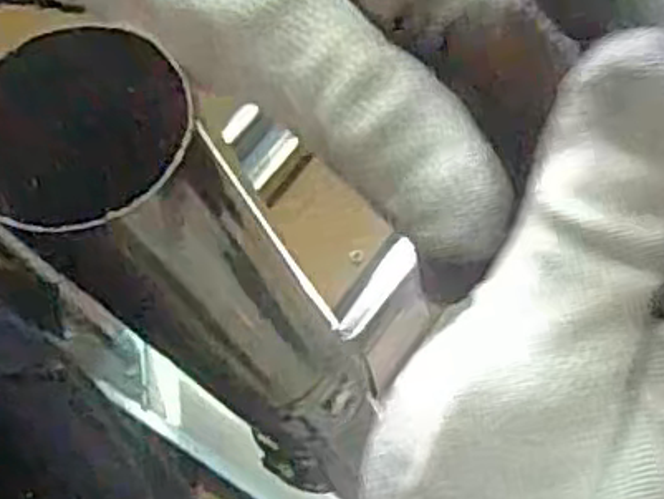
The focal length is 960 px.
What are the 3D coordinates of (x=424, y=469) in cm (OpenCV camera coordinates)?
(1.4, 3.3, 14.4)

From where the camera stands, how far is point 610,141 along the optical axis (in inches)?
5.13

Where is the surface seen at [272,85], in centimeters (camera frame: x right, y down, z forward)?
(-0.9, -2.7, 16.5)

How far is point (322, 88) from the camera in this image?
16.2cm

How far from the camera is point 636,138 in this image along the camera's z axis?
0.13m

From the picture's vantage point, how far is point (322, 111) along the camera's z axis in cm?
16.3

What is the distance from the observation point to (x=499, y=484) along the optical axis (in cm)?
13.7

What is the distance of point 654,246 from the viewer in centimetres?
13.1

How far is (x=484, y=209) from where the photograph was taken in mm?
156

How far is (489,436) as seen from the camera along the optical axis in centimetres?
13.6

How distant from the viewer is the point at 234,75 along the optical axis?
6.58 inches

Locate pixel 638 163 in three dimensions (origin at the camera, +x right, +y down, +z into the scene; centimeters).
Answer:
(4.2, -1.2, 12.9)
